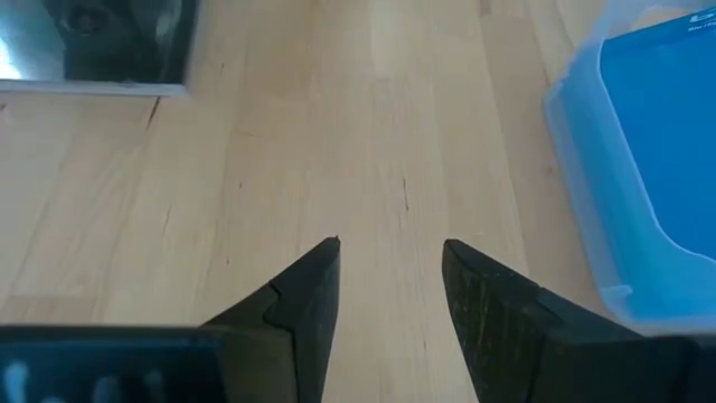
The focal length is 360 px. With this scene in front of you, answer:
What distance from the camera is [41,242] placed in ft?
0.63

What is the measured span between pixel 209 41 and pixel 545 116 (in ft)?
0.83

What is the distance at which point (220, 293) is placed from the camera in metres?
0.19

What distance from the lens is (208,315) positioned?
7.33 inches

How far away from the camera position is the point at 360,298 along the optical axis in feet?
0.65

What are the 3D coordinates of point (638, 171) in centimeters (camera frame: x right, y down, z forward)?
(14.9, -1.4, 19.0)

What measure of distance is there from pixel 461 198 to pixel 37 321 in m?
0.24

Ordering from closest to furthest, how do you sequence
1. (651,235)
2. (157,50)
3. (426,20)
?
(651,235)
(157,50)
(426,20)

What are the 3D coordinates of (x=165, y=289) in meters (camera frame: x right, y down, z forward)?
(-0.101, 0.047, 0.189)

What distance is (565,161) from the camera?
247 mm

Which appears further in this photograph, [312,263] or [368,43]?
[368,43]

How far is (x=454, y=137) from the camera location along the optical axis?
25.2 cm

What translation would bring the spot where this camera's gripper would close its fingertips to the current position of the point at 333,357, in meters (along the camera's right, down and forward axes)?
(-0.023, 0.063, 0.075)

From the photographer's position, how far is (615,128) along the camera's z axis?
200 mm

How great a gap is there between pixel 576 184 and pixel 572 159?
1.8cm

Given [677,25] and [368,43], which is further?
[368,43]

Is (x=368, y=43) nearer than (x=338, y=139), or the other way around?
(x=338, y=139)

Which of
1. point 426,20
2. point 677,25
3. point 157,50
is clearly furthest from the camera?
point 426,20

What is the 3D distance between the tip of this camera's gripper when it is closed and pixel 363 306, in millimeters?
96

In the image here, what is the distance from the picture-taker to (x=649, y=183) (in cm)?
18.9

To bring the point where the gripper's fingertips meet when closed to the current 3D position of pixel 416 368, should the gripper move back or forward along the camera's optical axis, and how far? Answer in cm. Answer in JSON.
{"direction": "forward", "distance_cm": 7.7}

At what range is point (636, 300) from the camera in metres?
0.20

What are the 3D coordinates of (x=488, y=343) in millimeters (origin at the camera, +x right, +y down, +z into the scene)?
(28, 31, 78)

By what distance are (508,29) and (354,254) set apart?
23.9cm

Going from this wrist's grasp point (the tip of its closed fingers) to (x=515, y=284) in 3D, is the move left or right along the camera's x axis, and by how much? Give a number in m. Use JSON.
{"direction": "right", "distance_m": 0.023}

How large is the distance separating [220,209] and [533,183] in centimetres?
20.1

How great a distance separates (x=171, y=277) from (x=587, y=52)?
0.29 metres
